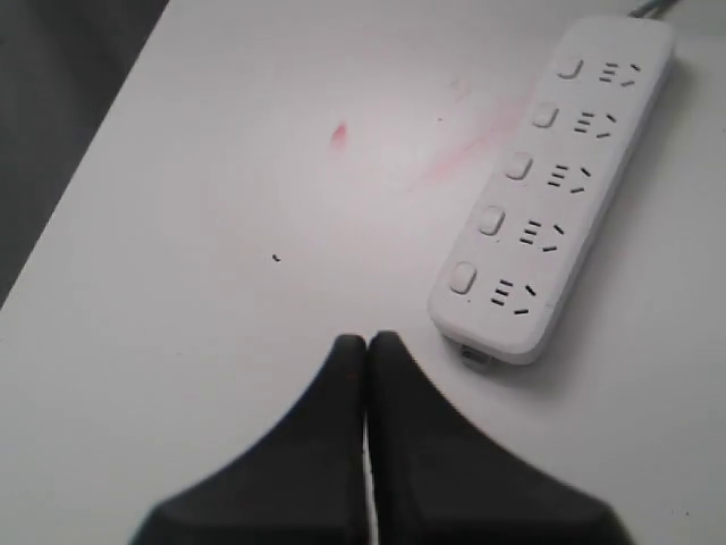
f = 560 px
point column 154, row 472 camera range = 39.6 cm.
point column 48, row 60 camera range = 107.0 cm.
point column 185, row 243 camera range = 48.0 cm.
